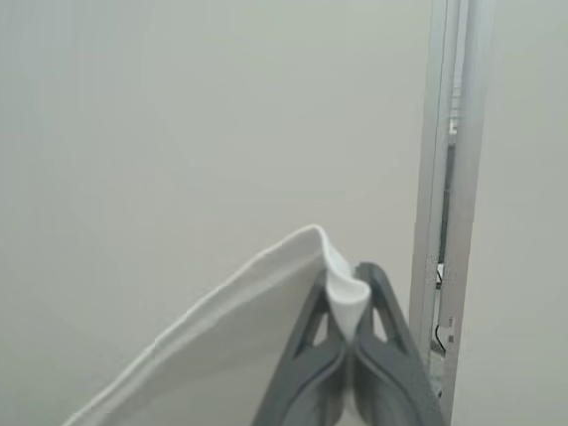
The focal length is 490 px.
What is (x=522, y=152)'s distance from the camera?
60.5cm

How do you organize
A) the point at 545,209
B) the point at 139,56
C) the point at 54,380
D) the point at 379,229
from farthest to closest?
the point at 54,380, the point at 139,56, the point at 379,229, the point at 545,209

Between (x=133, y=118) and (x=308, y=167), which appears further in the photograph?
(x=133, y=118)

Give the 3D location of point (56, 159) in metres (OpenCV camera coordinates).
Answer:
(-0.366, -0.086, 0.848)

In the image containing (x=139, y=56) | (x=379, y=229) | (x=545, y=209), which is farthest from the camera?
(x=139, y=56)

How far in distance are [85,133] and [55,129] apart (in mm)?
58

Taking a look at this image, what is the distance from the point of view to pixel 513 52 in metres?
0.599

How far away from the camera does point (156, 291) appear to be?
0.807m

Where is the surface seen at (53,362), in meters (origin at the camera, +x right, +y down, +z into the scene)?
(-0.398, 0.261, 0.887)

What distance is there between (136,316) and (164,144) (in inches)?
11.06

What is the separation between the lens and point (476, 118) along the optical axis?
2.052 feet

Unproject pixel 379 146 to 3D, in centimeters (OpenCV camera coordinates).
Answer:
(13.1, -9.1, 66.7)

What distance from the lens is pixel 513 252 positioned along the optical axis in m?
0.617

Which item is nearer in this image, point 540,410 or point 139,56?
point 540,410

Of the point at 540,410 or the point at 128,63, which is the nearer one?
the point at 540,410

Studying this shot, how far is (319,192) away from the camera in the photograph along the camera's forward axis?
70.3 cm

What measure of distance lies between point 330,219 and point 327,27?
0.263 meters

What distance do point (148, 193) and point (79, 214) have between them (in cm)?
13.3

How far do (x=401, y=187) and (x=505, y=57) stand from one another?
0.693 feet

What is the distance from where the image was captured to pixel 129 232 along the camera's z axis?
81.5 centimetres

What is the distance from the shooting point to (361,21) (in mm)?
662

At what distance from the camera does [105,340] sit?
846mm

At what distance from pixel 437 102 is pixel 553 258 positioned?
0.255 metres
